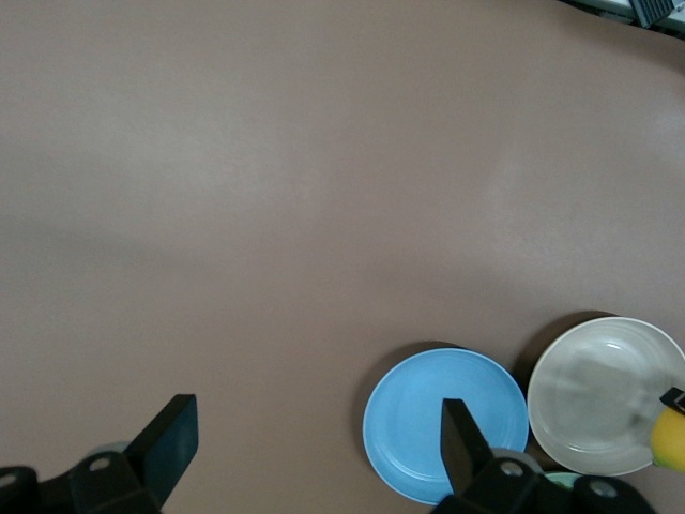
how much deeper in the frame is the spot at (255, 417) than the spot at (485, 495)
Approximately 41.5 cm
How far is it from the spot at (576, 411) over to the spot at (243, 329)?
Approximately 41.4 cm
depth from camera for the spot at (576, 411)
Approximately 49.7 cm
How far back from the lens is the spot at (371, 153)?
Approximately 47.7 cm
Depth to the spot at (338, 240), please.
Approximately 48.7 cm
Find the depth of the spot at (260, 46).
Approximately 46.4 cm
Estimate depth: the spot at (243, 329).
Approximately 49.8 cm
